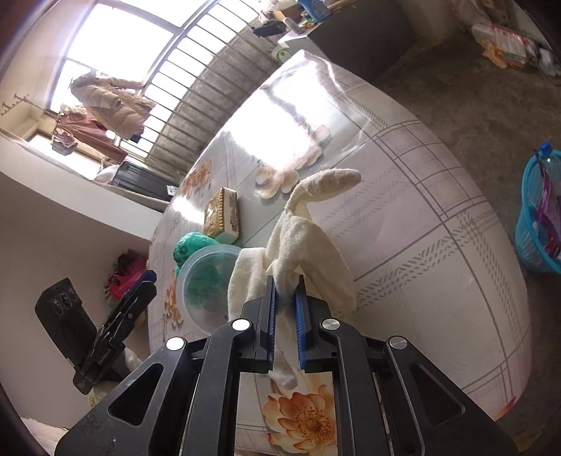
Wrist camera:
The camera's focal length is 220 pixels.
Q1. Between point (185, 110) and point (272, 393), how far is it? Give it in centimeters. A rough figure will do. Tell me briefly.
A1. 245 cm or so.

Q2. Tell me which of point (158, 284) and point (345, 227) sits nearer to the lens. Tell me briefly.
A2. Should be point (345, 227).

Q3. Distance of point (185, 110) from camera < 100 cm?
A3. No

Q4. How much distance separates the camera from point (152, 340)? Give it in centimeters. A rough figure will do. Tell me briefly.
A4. Its depth is about 41 cm.

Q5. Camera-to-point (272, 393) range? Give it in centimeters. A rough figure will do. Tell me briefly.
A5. About 15 cm from the camera.

